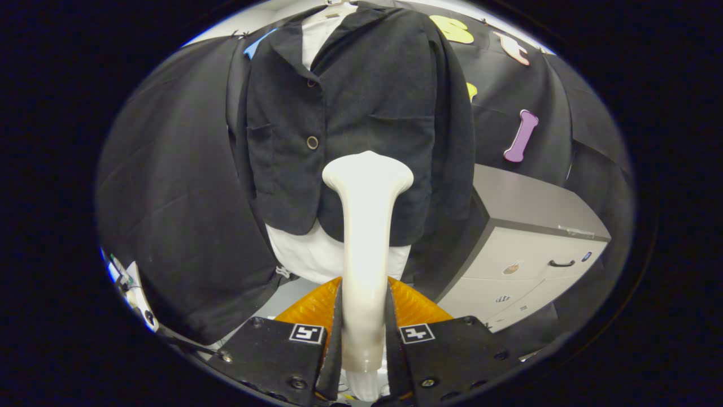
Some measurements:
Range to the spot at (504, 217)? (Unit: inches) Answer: 8 inches
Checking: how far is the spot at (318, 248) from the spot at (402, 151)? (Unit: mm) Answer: 247 millimeters
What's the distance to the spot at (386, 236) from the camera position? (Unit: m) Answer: 0.14 meters
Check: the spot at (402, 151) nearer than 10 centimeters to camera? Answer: Nope
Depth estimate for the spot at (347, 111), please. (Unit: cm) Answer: 23 centimeters
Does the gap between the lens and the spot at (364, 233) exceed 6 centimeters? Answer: Yep
